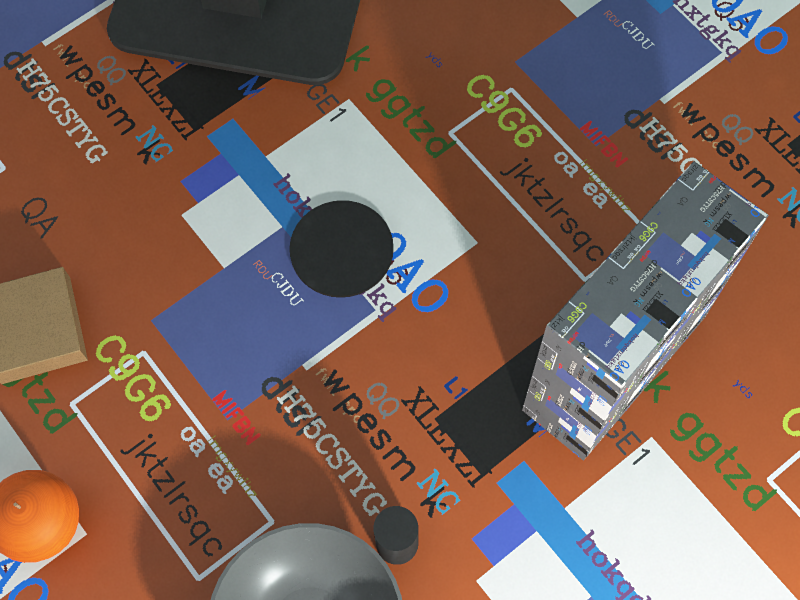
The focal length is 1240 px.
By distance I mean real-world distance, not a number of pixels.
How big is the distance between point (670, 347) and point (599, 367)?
143 millimetres

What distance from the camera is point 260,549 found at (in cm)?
93.4

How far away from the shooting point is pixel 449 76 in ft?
3.664

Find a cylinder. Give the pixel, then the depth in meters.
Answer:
[396,535], 0.907 meters

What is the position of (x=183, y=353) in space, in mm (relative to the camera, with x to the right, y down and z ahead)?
(-179, 44, 1025)

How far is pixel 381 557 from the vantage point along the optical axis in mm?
961

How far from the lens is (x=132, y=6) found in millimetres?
1136

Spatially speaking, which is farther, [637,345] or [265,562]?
[265,562]

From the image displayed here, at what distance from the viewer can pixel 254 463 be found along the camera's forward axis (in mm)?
991

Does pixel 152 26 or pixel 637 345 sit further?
pixel 152 26

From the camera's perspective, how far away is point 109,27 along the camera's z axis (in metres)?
1.128

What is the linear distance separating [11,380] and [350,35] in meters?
0.424

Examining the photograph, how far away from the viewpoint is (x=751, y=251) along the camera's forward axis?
1052 mm

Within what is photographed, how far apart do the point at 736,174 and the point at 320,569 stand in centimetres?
49.0

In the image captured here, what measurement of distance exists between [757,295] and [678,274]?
9.41 inches

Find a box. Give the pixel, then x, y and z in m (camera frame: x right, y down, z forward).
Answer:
[639, 308], at (0.158, 0.006, 0.819)

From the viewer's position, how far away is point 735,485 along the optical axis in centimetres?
98.0

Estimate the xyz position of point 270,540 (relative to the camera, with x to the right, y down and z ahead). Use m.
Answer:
(-0.097, 0.180, 0.933)

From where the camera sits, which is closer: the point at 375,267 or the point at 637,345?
the point at 637,345
